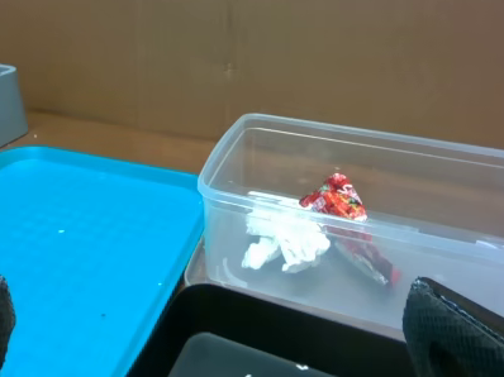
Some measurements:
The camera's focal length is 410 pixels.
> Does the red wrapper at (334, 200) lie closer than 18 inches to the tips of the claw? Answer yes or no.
Yes.
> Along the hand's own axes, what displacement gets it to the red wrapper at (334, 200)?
Right by 5.1 inches, down by 6.0 inches and forward by 11.4 inches.
